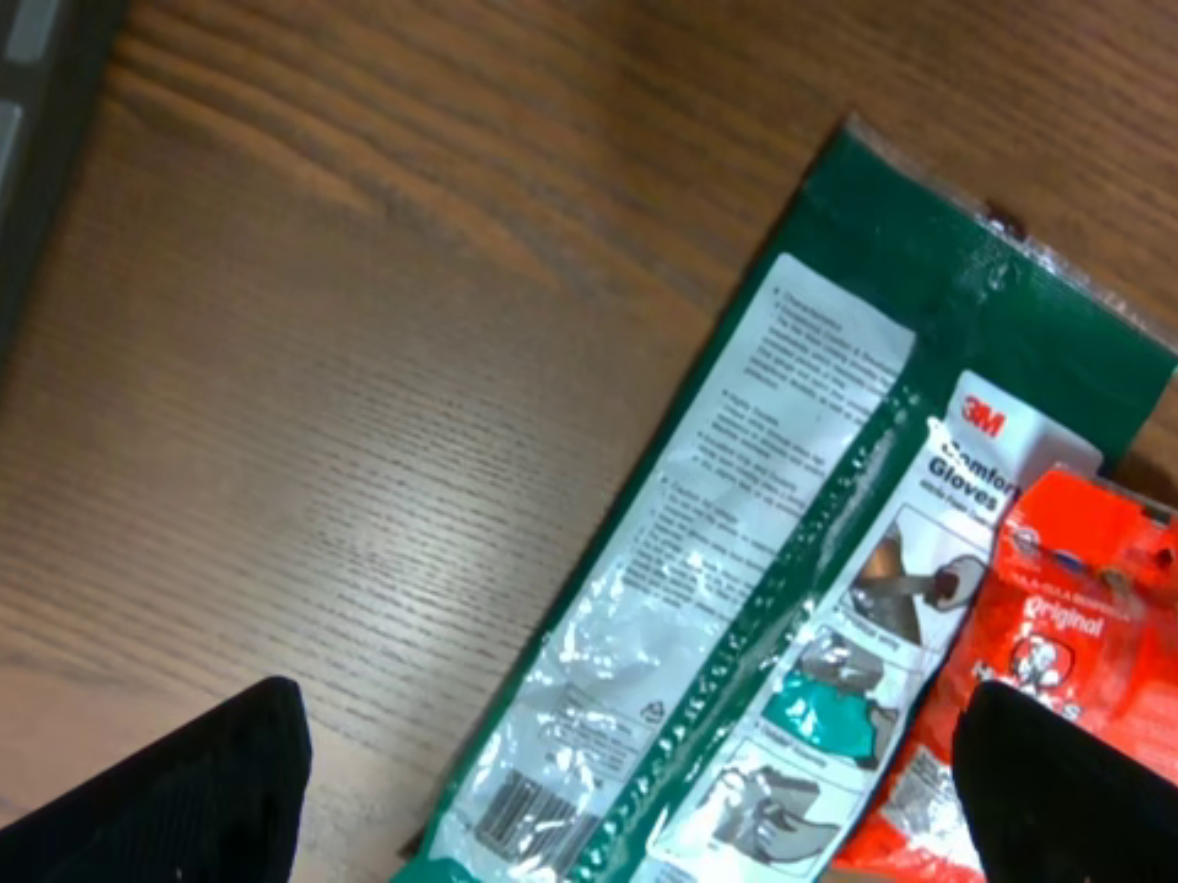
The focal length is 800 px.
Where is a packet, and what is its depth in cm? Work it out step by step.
Position in the image: (919, 369)
Edge pixels: (621, 495), (915, 691)
Apparent span = √((915 - 621)² + (691 - 495)²) = 353 px
Actual span ≈ 11.9 cm
Depth = focal length × actual span / apparent span = 800 × 11.9 / 353 = 27.0 cm
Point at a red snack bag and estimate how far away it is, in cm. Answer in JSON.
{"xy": [1137, 621], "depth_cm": 25.0}
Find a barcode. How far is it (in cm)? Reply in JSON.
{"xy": [531, 830], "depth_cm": 27.9}
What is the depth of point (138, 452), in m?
0.259
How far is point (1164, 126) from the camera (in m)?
0.247
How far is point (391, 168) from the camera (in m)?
0.243
